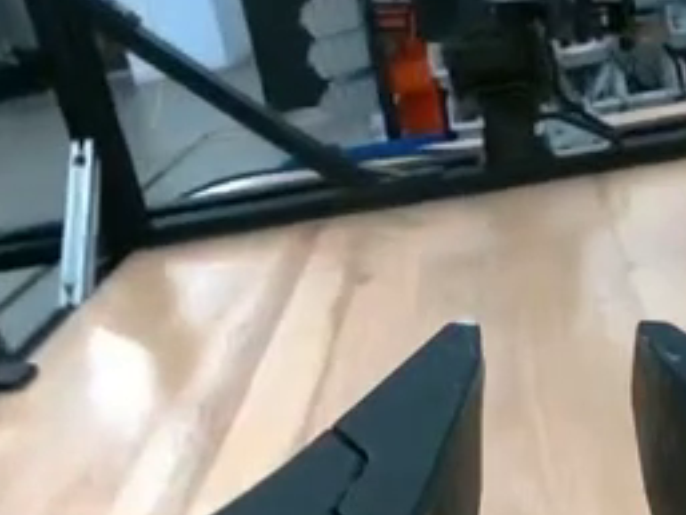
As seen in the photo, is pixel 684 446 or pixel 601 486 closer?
pixel 684 446

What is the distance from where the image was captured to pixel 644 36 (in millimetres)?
2256

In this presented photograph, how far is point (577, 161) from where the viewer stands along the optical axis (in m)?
0.736

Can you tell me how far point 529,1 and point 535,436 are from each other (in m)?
0.302

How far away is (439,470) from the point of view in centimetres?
7.0

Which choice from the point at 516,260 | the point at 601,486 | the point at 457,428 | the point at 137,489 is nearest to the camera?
the point at 457,428

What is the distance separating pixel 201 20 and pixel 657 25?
3444 mm

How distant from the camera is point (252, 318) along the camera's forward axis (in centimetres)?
62.2

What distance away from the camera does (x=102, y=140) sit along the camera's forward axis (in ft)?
2.617

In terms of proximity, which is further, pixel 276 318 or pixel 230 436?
pixel 276 318

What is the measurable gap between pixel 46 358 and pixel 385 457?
61.0 cm

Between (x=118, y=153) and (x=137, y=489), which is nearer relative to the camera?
(x=137, y=489)

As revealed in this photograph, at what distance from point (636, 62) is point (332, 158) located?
1788mm

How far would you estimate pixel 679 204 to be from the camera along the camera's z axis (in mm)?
627

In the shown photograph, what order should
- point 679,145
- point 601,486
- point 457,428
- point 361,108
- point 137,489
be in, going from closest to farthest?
point 457,428 → point 601,486 → point 137,489 → point 679,145 → point 361,108

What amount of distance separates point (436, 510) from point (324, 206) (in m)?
0.724

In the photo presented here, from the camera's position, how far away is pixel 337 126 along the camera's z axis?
3139 mm

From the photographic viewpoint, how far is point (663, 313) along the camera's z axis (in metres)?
0.480

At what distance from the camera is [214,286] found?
69.7 cm

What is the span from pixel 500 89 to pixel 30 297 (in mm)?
435

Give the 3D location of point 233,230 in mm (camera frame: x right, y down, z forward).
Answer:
(-97, -25, 815)

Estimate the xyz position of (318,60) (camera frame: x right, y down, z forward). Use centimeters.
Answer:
(-7.6, -69.6, 305.0)

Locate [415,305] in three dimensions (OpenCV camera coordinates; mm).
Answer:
(49, 32, 575)
